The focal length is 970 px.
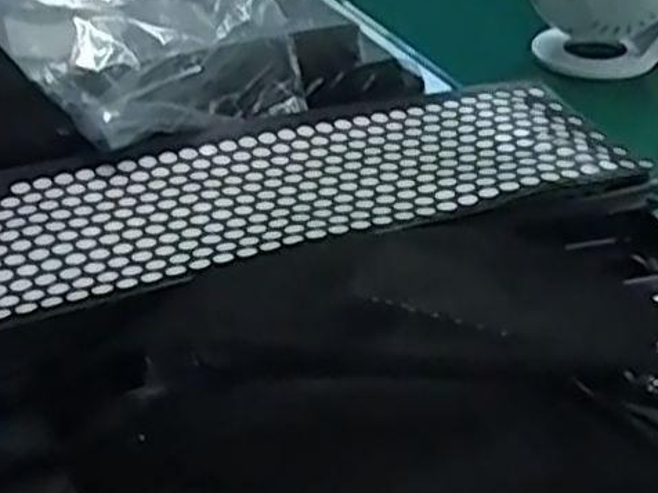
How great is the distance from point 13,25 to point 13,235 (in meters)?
0.158

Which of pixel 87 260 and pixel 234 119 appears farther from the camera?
pixel 234 119

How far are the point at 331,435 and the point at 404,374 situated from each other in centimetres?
3.7

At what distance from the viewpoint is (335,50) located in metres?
0.597

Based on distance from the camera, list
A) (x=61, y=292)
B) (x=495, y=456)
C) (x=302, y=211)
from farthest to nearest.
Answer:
(x=302, y=211) → (x=61, y=292) → (x=495, y=456)

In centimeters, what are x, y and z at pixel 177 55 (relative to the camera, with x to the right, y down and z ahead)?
(-8.3, -10.4, 53.8)

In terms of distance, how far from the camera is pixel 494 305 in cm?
39.7

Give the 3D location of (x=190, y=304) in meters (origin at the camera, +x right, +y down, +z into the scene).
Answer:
(-0.060, 0.025, 0.416)

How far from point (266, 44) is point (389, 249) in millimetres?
179

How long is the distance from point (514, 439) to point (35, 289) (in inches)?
8.77

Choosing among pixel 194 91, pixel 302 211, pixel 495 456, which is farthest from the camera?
pixel 194 91

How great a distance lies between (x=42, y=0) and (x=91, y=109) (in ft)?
0.392

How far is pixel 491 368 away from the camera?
14.58 inches

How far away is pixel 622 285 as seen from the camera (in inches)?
17.48

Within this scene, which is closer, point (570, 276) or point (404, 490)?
point (404, 490)

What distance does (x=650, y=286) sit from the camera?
0.469 meters

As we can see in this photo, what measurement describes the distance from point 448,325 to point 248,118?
0.730ft

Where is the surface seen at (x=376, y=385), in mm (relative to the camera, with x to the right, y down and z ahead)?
(18, 54, 373)

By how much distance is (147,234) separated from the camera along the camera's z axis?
0.472 metres

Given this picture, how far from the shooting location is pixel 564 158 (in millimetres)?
520

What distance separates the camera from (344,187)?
1.664 ft

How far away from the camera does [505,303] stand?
0.399 m
